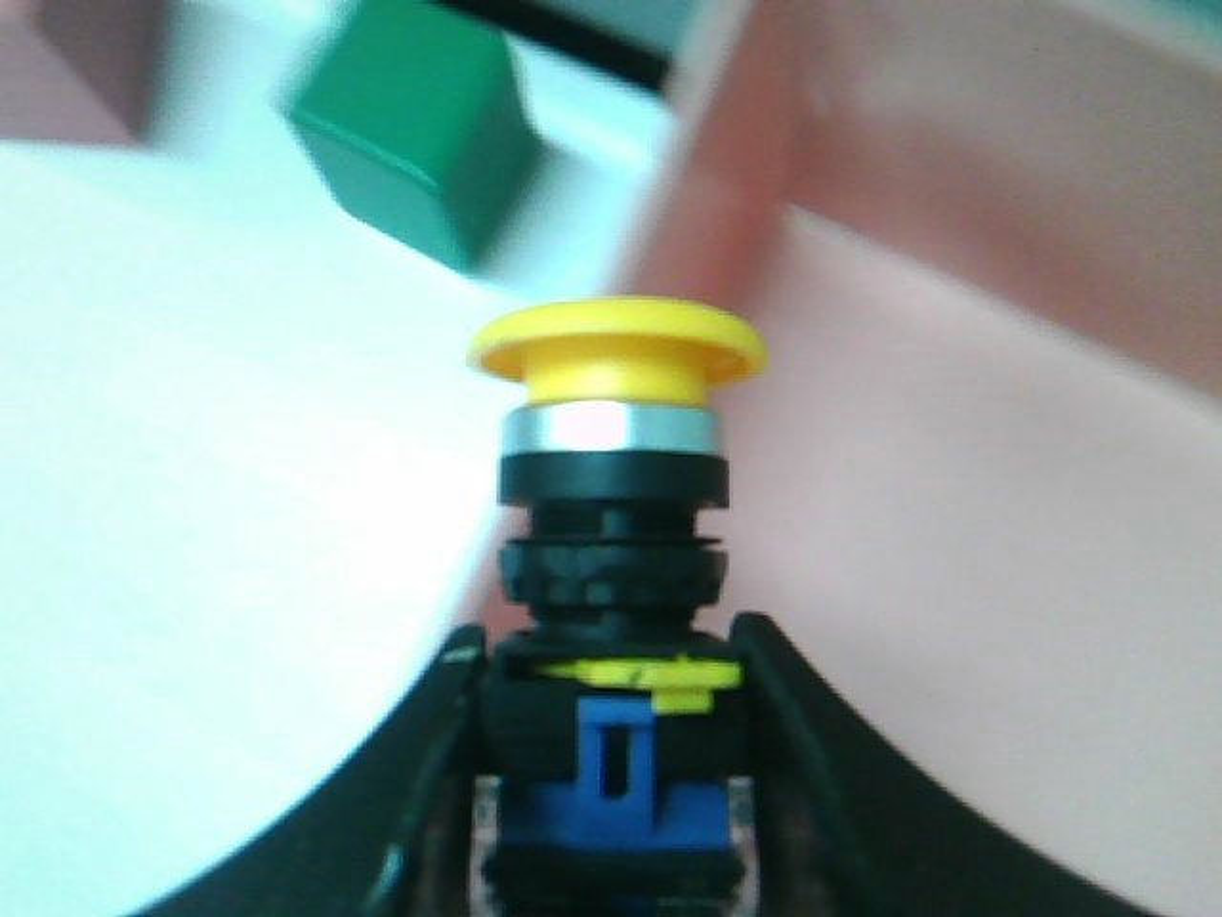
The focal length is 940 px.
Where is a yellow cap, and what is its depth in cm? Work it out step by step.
Pixel: (621, 348)
Endpoints: (472, 346), (764, 353)
Apparent span = √((764 − 472)² + (353 − 346)²) = 292 px
Physical span ≈ 3.5 cm
Depth = focal length × physical span / apparent span = 940 × 3.5 / 292 = 11.3 cm
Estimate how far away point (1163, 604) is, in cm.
26.8
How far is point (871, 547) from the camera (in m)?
0.273
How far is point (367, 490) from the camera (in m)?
0.284
